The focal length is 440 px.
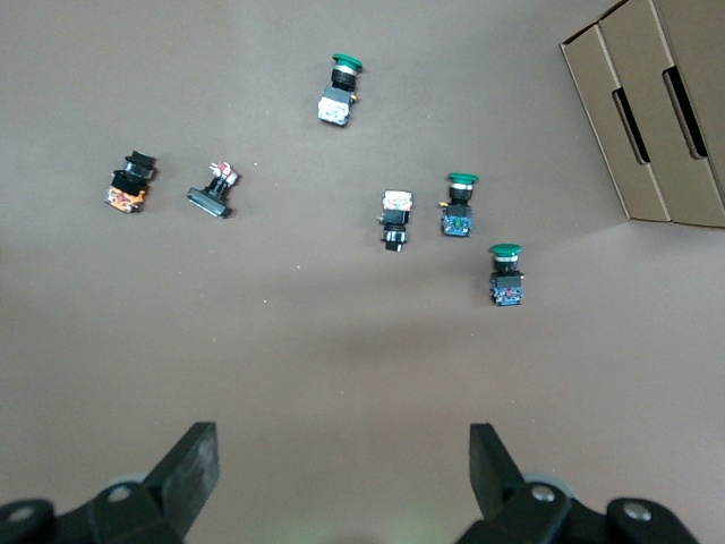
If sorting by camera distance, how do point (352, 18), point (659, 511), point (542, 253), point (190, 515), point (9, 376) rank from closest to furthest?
point (659, 511), point (190, 515), point (352, 18), point (542, 253), point (9, 376)

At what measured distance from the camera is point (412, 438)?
2.114ft

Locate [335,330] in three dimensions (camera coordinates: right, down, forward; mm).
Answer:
(-41, 79, 613)

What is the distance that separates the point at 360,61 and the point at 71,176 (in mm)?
408

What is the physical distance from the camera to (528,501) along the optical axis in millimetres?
100

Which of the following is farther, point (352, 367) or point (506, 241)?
point (352, 367)

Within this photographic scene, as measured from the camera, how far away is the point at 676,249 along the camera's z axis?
1.921 feet

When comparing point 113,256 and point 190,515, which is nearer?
point 190,515

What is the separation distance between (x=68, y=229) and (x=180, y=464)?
595 millimetres

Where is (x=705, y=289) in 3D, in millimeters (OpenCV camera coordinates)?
(466, 22, 595)

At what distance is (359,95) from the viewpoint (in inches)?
21.76

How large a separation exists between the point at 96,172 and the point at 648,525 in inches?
26.17

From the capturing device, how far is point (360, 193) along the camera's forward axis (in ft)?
1.89

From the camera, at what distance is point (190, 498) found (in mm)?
131

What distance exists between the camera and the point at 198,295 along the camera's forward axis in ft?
1.99

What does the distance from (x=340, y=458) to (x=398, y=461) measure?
8.6cm

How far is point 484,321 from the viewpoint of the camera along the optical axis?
60.8 centimetres

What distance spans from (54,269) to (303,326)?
35.3 cm

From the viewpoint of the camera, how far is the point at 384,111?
55.6 cm

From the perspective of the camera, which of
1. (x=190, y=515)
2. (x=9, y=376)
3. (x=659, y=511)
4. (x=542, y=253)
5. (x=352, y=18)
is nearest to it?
(x=659, y=511)

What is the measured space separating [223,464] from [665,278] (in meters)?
0.69

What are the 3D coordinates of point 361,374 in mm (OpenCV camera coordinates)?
(-5, 144, 626)

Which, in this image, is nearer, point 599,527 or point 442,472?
point 599,527
